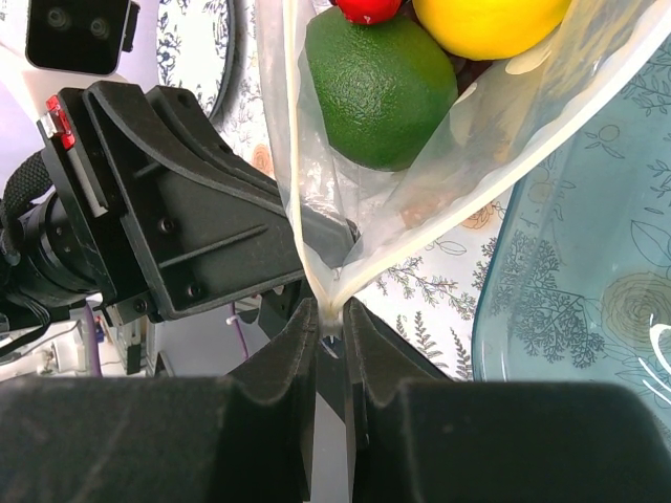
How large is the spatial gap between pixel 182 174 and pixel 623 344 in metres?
0.221

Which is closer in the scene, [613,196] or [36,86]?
[36,86]

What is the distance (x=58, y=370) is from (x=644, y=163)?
56.50 inches

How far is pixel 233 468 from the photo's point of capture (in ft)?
0.112

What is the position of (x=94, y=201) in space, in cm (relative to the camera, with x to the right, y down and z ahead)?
(-9.5, -2.2, 16.2)

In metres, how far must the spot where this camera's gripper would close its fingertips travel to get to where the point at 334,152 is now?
0.074

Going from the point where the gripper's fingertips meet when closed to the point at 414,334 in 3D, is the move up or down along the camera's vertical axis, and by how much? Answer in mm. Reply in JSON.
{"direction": "down", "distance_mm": 40}

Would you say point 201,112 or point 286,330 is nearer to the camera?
point 286,330

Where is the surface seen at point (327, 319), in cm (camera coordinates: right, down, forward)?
(-0.3, 2.0, 13.3)

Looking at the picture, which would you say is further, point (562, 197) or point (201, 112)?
point (562, 197)

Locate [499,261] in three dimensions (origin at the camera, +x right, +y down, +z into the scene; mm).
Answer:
(96, 3, 242)

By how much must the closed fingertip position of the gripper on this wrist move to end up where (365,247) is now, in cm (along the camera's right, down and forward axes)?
(1.2, -2.2, 0.0)

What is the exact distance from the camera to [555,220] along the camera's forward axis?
0.725ft

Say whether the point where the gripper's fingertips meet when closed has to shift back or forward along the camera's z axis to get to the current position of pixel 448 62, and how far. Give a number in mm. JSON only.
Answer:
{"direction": "forward", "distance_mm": 22}

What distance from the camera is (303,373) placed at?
8.2cm

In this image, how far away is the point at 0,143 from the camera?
53.2cm

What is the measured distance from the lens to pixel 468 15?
0.147 meters

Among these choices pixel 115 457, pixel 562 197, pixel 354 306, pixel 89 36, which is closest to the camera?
pixel 115 457

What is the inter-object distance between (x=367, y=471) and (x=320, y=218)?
0.106 meters

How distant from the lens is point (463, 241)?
0.265 meters

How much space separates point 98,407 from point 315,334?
0.077 meters

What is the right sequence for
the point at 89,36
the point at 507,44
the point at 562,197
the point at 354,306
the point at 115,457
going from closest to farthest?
the point at 115,457, the point at 354,306, the point at 507,44, the point at 89,36, the point at 562,197

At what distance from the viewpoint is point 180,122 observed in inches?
6.99

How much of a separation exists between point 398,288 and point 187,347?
503 millimetres

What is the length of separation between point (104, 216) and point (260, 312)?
32.9 cm

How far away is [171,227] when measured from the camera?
169 millimetres

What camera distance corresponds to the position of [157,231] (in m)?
0.166
